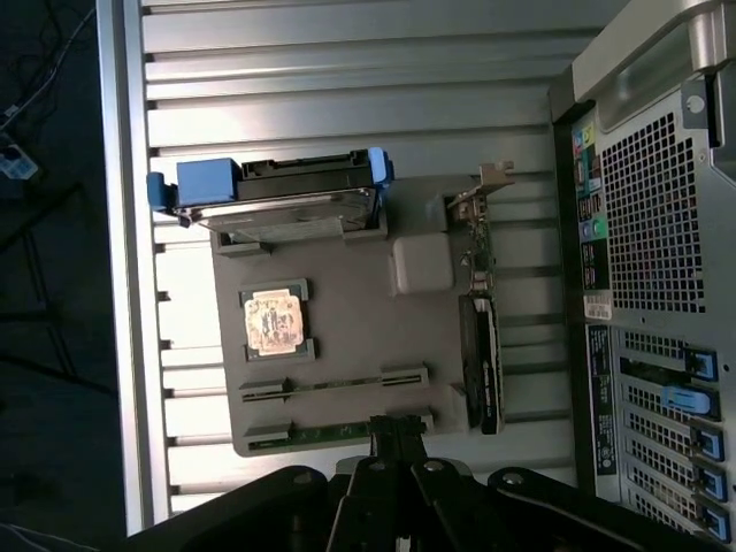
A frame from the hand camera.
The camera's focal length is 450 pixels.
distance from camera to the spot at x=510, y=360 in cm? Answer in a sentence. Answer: That's 37.3 cm.
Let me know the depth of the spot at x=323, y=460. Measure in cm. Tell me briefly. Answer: 36.6 cm, roughly.
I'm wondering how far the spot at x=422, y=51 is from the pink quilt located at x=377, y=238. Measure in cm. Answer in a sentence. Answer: I can't answer that: there isn't a pink quilt in the photo.
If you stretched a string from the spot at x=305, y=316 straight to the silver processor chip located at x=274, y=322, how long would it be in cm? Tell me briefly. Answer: Close to 2.5 cm.
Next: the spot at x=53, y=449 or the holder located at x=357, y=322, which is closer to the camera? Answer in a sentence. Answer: Pretty sure it's the holder located at x=357, y=322.
